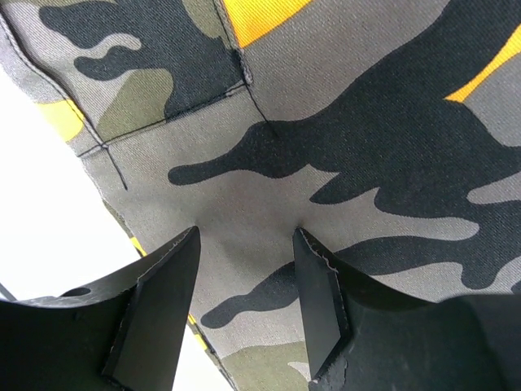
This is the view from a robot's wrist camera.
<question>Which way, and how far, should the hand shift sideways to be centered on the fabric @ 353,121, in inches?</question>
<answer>Estimate: 1.5 in right.</answer>
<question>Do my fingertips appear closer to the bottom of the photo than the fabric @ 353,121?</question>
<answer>Yes.</answer>
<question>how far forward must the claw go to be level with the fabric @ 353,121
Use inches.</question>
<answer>Something like 0.4 in.</answer>
